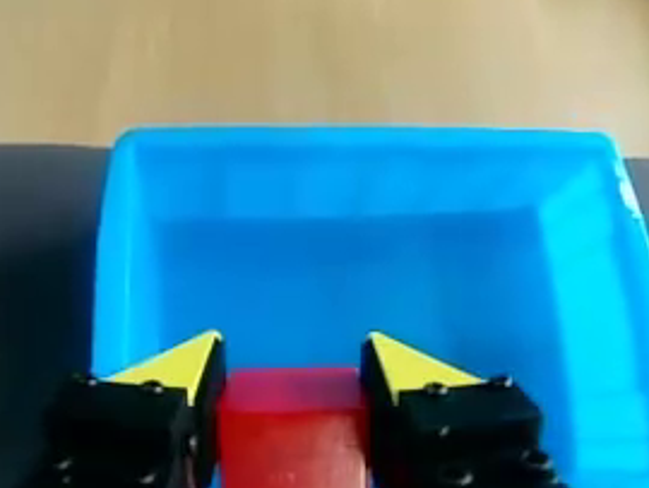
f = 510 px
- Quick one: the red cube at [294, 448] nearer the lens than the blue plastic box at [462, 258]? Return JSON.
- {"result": true}
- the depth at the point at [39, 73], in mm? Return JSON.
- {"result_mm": 1052}
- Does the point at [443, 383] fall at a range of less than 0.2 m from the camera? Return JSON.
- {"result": true}
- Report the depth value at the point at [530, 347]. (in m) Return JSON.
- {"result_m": 0.245}
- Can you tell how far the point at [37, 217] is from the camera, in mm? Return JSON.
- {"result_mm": 238}
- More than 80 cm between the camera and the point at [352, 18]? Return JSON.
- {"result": true}
